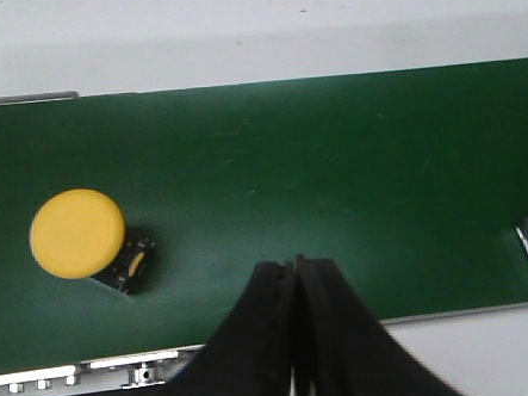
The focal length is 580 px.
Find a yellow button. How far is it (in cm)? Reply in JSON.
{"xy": [78, 228], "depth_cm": 26.3}
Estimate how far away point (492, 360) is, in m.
0.379
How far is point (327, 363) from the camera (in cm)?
8.2
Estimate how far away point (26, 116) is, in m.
0.335
